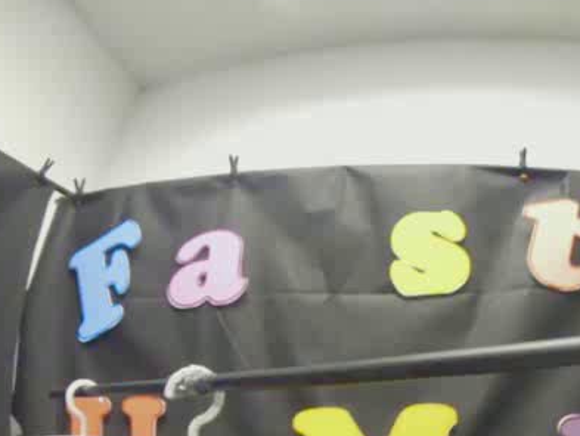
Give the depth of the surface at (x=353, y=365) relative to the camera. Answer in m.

Depth: 0.29 meters.

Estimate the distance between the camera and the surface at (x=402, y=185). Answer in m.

It's about 1.25 meters away.

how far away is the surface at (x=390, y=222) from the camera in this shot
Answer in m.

1.19 meters from the camera.

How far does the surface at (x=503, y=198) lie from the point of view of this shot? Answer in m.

1.17 meters, roughly.

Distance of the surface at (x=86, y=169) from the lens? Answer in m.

2.30 meters, roughly.

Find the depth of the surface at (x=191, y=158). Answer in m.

About 2.24 meters from the camera.

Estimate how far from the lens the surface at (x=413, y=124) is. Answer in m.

Maybe 1.95 meters.

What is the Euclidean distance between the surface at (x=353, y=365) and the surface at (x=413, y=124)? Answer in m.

Just about 1.81 meters.

